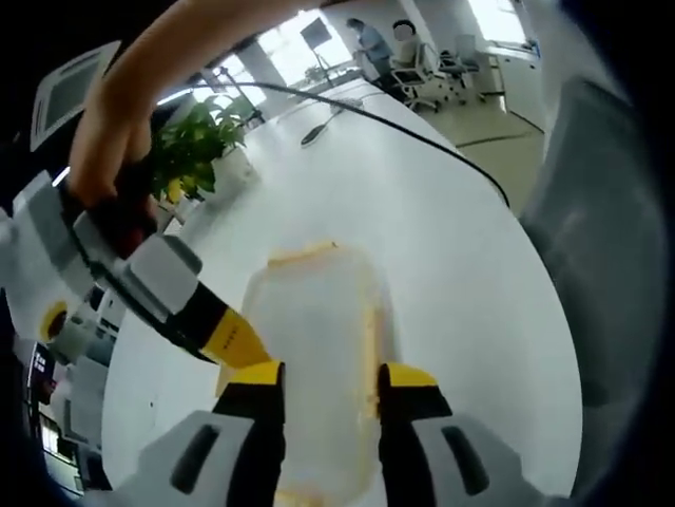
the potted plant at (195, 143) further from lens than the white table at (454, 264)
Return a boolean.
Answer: True
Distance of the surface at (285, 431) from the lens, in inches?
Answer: Approx. 6.3in
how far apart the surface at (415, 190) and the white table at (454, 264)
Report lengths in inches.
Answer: Approx. 5.0in
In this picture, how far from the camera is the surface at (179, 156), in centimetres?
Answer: Approx. 41.5cm
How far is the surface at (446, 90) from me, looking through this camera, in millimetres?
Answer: Approx. 2112mm
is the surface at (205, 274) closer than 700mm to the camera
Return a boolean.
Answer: True
